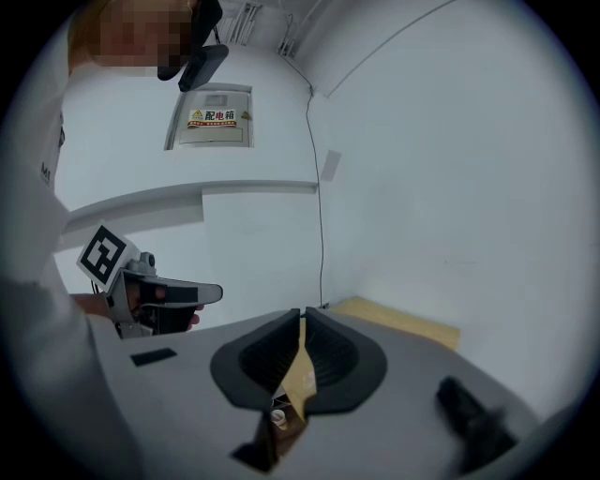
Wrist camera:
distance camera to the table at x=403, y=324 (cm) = 47.3
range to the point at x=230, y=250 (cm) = 65.4
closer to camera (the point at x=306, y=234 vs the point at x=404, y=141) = point at x=404, y=141
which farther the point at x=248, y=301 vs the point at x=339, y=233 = point at x=339, y=233
